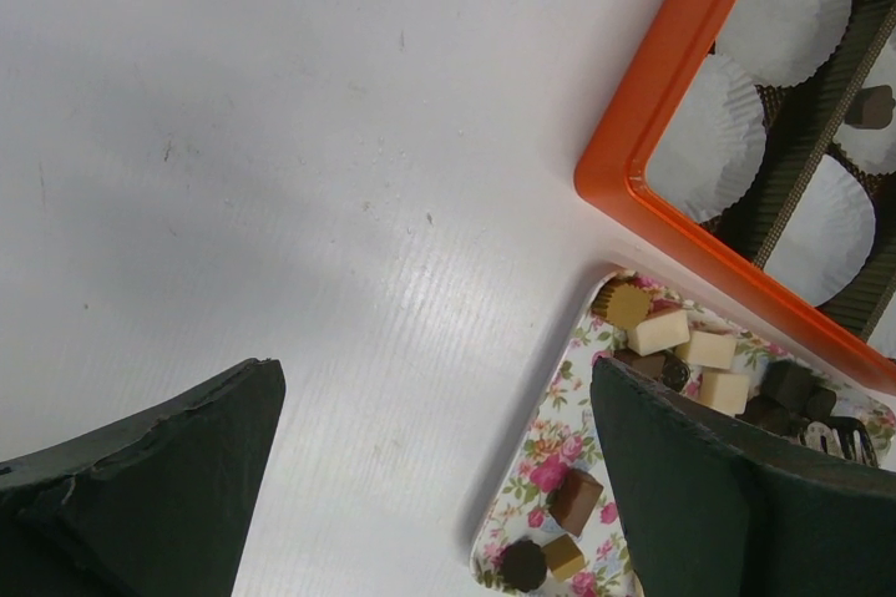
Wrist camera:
Which half of the frame is the better place to drop a tool that must not touch the part of the orange box at column 619, row 126, left or right?

left

For the part of the orange box at column 619, row 126 to be deleted by the crop, which half of the frame should be trimmed off, right or left?

right

